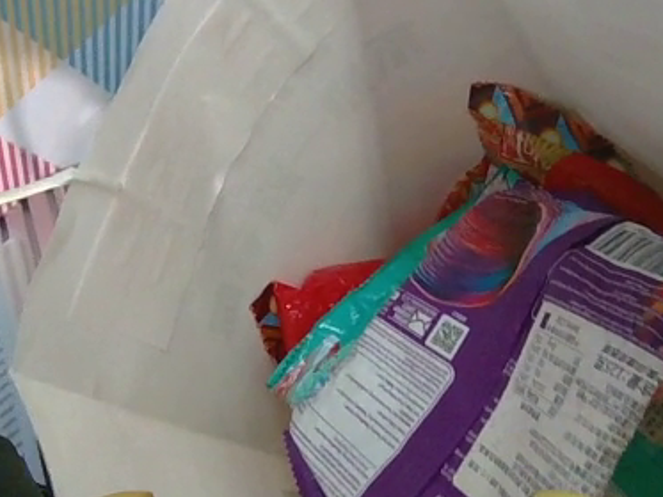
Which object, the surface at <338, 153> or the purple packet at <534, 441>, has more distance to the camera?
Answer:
surface at <338, 153>
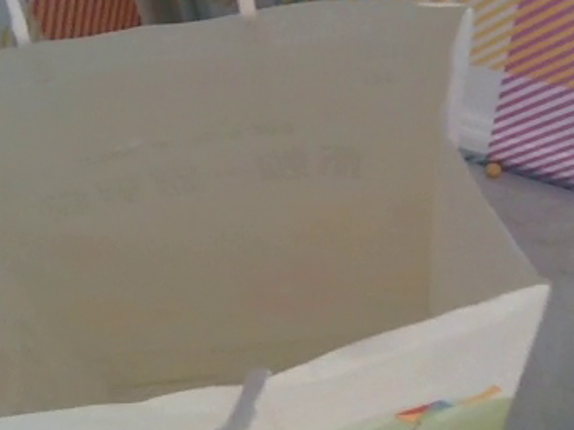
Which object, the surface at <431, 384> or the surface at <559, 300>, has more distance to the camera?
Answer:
surface at <559, 300>
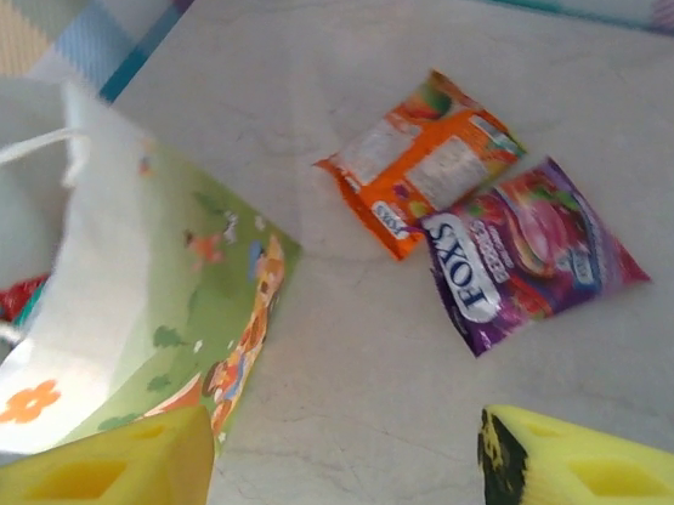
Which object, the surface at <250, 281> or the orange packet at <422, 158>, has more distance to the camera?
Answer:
orange packet at <422, 158>
